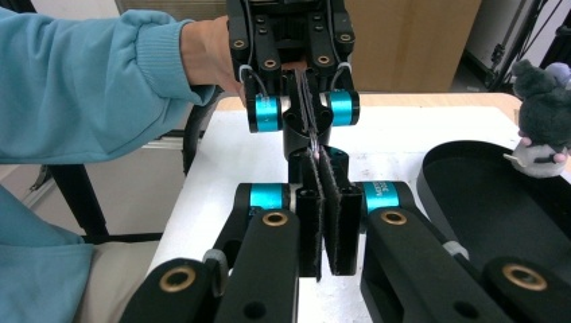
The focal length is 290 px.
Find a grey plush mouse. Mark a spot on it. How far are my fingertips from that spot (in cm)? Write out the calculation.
Where the fingertips would meet: pixel (308, 183), depth ≈ 11.2 cm
Grey plush mouse: pixel (544, 112), depth ≈ 28.7 cm
Forward = object depth − fingertip depth = 28.7 − 11.2 = 17.5 cm
Right of the fingertips ≈ 24.8 cm
Down from the fingertips ≈ -5.7 cm
Distance = √(forward² + right² + down²) = √(17.5² + 24.8² + (-5.7)²) = 30.9 cm
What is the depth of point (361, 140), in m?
0.448
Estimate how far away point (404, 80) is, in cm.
184.1
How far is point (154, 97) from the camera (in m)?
0.291
